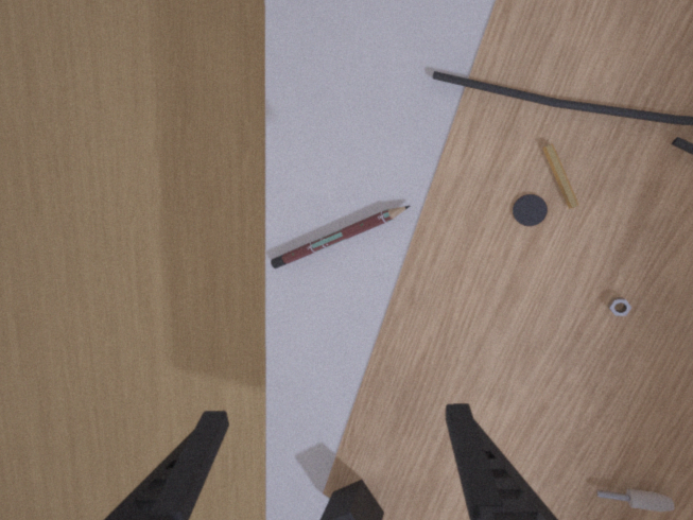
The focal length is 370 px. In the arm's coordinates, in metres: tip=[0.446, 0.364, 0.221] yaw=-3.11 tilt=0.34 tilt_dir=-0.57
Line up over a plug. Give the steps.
Plug: pixel (641, 499)
Where the gripper would land: (411, 289)
Offset right in the picture ≈ 0.143 m
Offset up in the picture ≈ -0.124 m
Picture right, in the arm's axes = (cos(yaw), sin(yaw)) = (cos(-3.11), sin(-3.11)) = (-1.000, -0.032)
Picture up, in the arm's axes = (-sin(yaw), cos(yaw)) = (0.032, -1.000)
Move = offset right * picture right + offset up * picture up = 0.143 * (-1.000, -0.032) + (-0.124) * (0.032, -1.000) = (-0.147, 0.119) m
Target = tip + move = (0.446, 0.364) + (-0.147, 0.119) = (0.299, 0.483) m
Distance to move = sqrt((-0.147)^2 + 0.119^2) = 0.189 m
Lined up to begin with (within 0.02 m)? 0.189 >= 0.02, so no
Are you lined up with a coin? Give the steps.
Coin: pixel (530, 210)
Where the gripper would land: (411, 289)
Offset right in the picture ≈ 0.075 m
Offset up in the picture ≈ 0.055 m
Picture right, in the arm's axes = (cos(yaw), sin(yaw)) = (cos(-3.11), sin(-3.11)) = (-1.000, -0.032)
Picture up, in the arm's axes = (-sin(yaw), cos(yaw)) = (0.032, -1.000)
Move = offset right * picture right + offset up * picture up = 0.075 * (-1.000, -0.032) + 0.055 * (0.032, -1.000) = (-0.073, -0.057) m
Target = tip + move = (0.446, 0.364) + (-0.073, -0.057) = (0.373, 0.307) m
Distance to move = sqrt((-0.073)^2 + (-0.057)^2) = 0.093 m
Lined up (within 0.02 m)? 0.093 >= 0.02, so no
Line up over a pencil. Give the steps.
Pencil: pixel (338, 237)
Where the gripper would land: (411, 289)
Offset right in the picture ≈ -0.050 m
Offset up in the picture ≈ 0.037 m
Picture right, in the arm's axes = (cos(yaw), sin(yaw)) = (cos(-3.11), sin(-3.11)) = (-1.000, -0.032)
Picture up, in the arm's axes = (-sin(yaw), cos(yaw)) = (0.032, -1.000)
Move = offset right * picture right + offset up * picture up = -0.050 * (-1.000, -0.032) + 0.037 * (0.032, -1.000) = (0.051, -0.035) m
Target = tip + move = (0.446, 0.364) + (0.051, -0.035) = (0.497, 0.329) m
Distance to move = sqrt(0.051^2 + (-0.035)^2) = 0.062 m
Lined up to begin with (within 0.02 m)? 0.062 >= 0.02, so no
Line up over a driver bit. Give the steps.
Driver bit: pixel (560, 176)
Where the gripper would land: (411, 289)
Offset right in the picture ≈ 0.089 m
Offset up in the picture ≈ 0.074 m
Picture right, in the arm's axes = (cos(yaw), sin(yaw)) = (cos(-3.11), sin(-3.11)) = (-1.000, -0.032)
Picture up, in the arm's axes = (-sin(yaw), cos(yaw)) = (0.032, -1.000)
Move = offset right * picture right + offset up * picture up = 0.089 * (-1.000, -0.032) + 0.074 * (0.032, -1.000) = (-0.087, -0.077) m
Target = tip + move = (0.446, 0.364) + (-0.087, -0.077) = (0.359, 0.287) m
Distance to move = sqrt((-0.087)^2 + (-0.077)^2) = 0.116 m
Lined up to begin with (within 0.02 m)? 0.116 >= 0.02, so no
